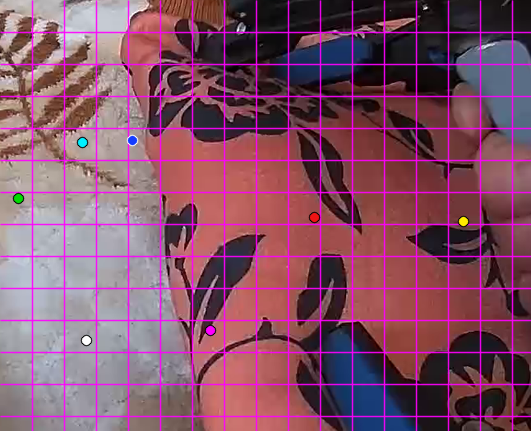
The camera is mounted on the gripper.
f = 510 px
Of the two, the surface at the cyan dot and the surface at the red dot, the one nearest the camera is the surface at the red dot.
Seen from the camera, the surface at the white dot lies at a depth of 15.0 cm.
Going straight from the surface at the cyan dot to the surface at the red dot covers 11.8 cm.
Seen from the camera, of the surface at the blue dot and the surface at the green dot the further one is the surface at the blue dot.
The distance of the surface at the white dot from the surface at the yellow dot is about 12.7 cm.
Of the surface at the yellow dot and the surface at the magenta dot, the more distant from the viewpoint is the surface at the yellow dot.
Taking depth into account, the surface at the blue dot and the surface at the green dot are 5.7 cm apart.
